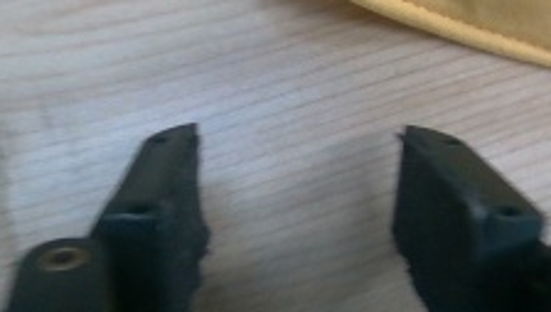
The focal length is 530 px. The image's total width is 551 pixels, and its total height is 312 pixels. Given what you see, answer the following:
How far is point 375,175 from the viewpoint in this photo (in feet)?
0.377

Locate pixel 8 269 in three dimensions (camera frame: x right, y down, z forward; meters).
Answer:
(-0.056, 0.024, 0.108)

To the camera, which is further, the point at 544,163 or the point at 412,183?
the point at 544,163

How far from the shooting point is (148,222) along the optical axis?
0.229 ft

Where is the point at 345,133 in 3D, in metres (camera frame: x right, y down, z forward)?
(0.015, -0.005, 0.118)

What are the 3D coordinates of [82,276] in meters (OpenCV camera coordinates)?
(-0.024, 0.015, 0.065)

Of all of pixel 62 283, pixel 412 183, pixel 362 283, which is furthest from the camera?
pixel 362 283

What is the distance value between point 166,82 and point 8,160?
0.128ft

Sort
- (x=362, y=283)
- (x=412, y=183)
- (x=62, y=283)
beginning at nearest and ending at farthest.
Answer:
(x=62, y=283), (x=412, y=183), (x=362, y=283)

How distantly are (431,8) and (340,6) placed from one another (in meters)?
0.021

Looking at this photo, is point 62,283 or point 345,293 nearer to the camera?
point 62,283

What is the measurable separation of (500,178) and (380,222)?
38 millimetres

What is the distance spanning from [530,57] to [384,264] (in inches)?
2.23

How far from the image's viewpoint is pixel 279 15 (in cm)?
12.6

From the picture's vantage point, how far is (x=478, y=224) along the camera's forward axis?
0.070 metres

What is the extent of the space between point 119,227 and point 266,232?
1.81 inches

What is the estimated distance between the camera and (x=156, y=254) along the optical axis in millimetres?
71

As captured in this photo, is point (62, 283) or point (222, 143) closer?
point (62, 283)

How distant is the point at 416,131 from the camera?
0.092m

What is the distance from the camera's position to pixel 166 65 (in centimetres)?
12.2

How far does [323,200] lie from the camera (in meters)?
0.113

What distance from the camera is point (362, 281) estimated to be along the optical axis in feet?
0.357

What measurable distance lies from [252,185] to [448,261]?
4.8 cm
